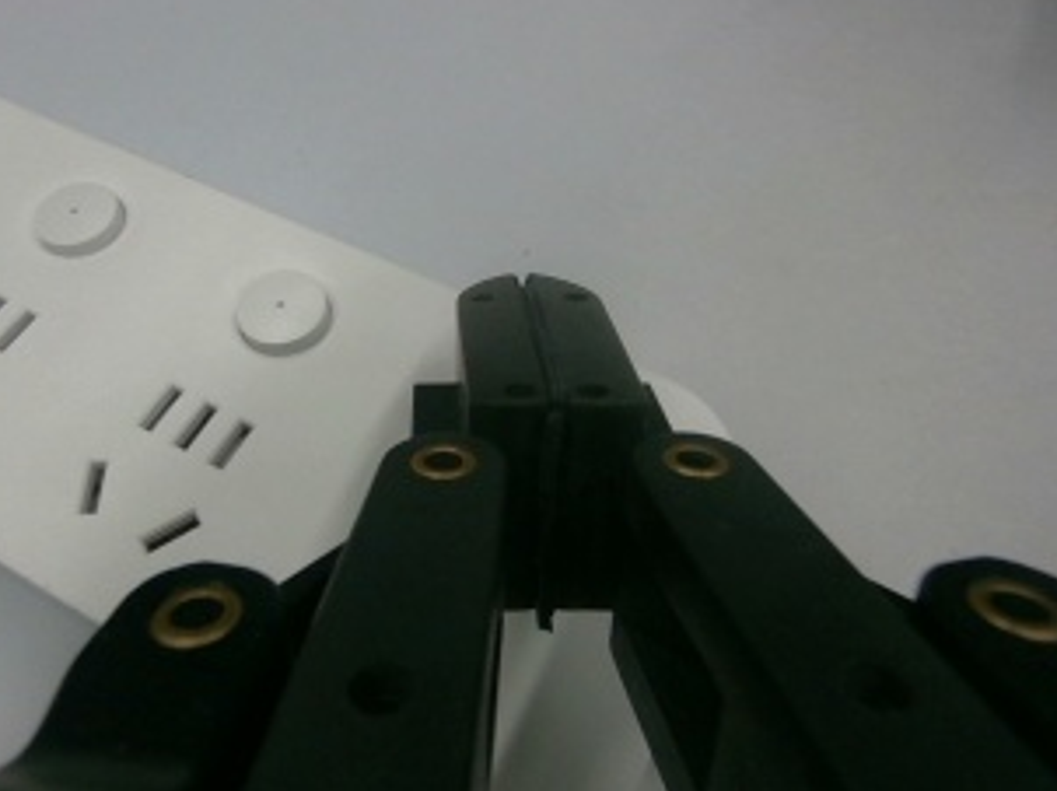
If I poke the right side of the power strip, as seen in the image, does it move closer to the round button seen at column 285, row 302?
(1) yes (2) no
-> 2
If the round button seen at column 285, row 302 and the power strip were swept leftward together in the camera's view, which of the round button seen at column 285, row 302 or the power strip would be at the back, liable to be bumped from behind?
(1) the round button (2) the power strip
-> 1
